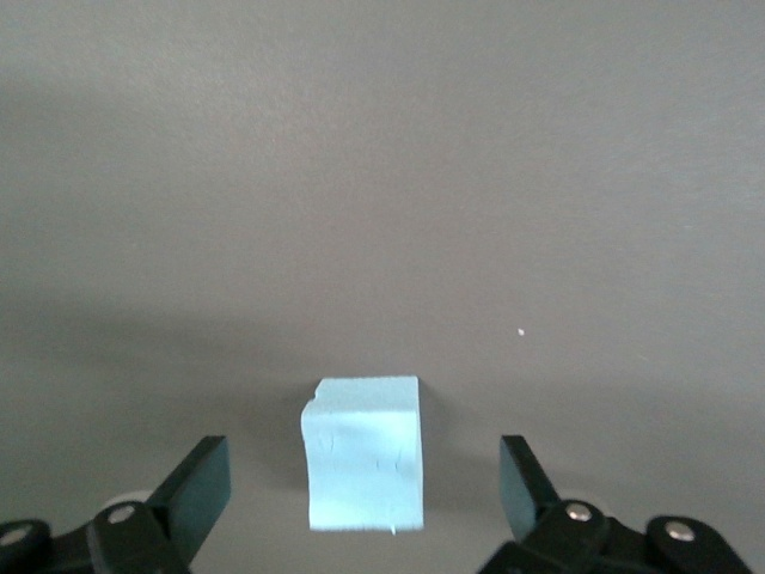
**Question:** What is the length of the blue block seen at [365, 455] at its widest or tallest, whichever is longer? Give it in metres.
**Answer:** 0.083 metres

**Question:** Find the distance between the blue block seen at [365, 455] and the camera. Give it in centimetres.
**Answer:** 23.2 centimetres

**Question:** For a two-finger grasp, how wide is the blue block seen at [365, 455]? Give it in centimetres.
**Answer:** 5.8 centimetres

